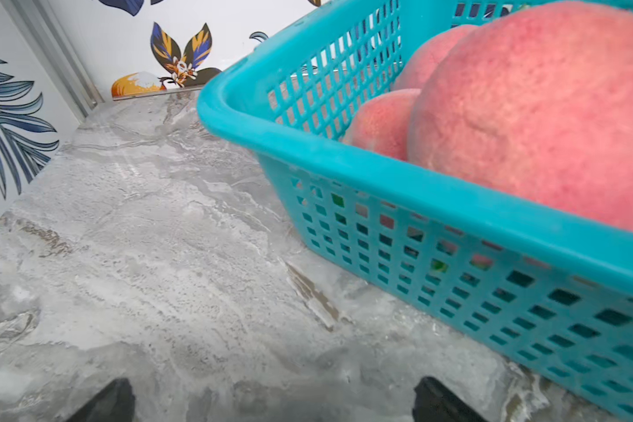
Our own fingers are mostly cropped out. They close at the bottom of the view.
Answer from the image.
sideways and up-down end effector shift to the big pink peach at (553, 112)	7.0 cm to the right and 7.9 cm up
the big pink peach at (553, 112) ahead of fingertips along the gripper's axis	1.6 cm
